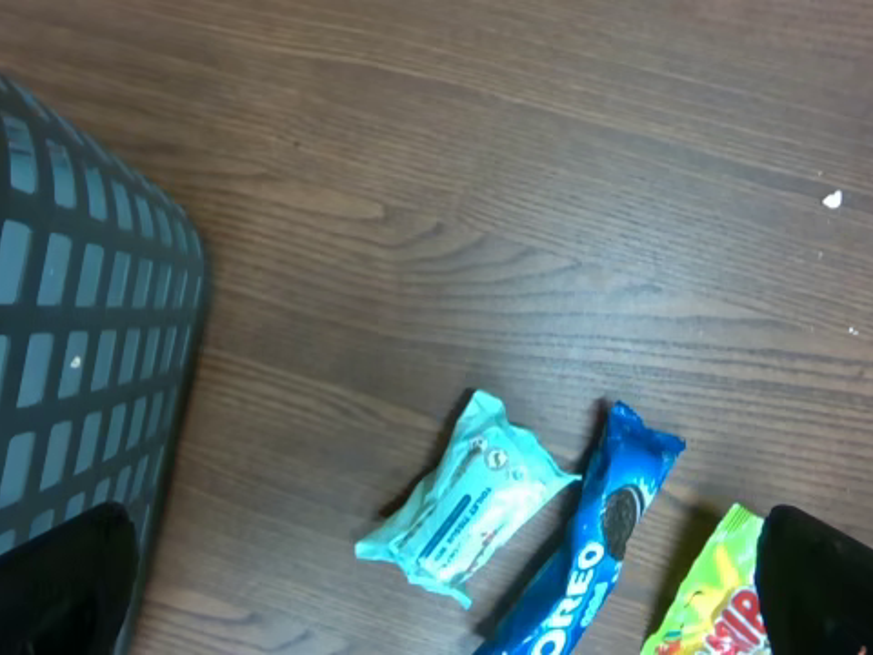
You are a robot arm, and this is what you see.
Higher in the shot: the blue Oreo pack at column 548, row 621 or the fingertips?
the fingertips
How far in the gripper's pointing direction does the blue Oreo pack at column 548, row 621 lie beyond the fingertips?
16.2 centimetres
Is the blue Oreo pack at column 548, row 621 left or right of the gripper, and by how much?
right by 6.4 centimetres
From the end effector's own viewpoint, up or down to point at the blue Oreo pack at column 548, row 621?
down
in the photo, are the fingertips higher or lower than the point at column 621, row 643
higher
